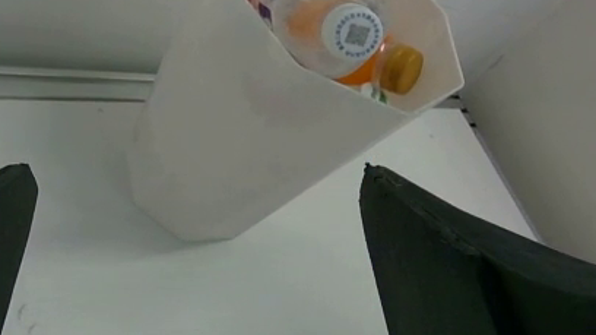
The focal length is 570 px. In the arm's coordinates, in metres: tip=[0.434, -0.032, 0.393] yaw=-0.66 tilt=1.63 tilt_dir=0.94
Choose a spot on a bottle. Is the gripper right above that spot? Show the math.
Bottle: at (323, 10)
Where the gripper would land: below the image
Gap right in the image ≈ 0.097 m
Gap up in the image ≈ 0.179 m
Image right, in the arm's axes = (cos(yaw), sin(yaw)) = (cos(-0.66), sin(-0.66)) = (0.790, -0.613)
Image up, in the arm's axes = (-sin(yaw), cos(yaw)) = (0.613, 0.790)
Move = gap right × image right + gap up × image up = 0.097 × (0.790, -0.613) + 0.179 × (0.613, 0.790) = (0.186, 0.082) m
Target = tip + move = (0.434, -0.032) + (0.186, 0.082) = (0.620, 0.050) m
Length of the move = √(0.186² + 0.082²) = 0.203 m
Lined up (within 0.02 m)? 0.203 ≥ 0.02, so no
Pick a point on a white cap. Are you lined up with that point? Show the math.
White cap: at (352, 29)
Where the gripper would land: below the image
Gap right in the image ≈ 0.106 m
Gap up in the image ≈ 0.156 m
Image right, in the arm's axes = (cos(yaw), sin(yaw)) = (cos(-0.66), sin(-0.66)) = (0.790, -0.613)
Image up, in the arm's axes = (-sin(yaw), cos(yaw)) = (0.613, 0.790)
Move = gap right × image right + gap up × image up = 0.106 × (0.790, -0.613) + 0.156 × (0.613, 0.790) = (0.179, 0.058) m
Target = tip + move = (0.434, -0.032) + (0.179, 0.058) = (0.613, 0.026) m
Length of the move = √(0.179² + 0.058²) = 0.188 m
Lined up (within 0.02 m)? 0.188 ≥ 0.02, so no
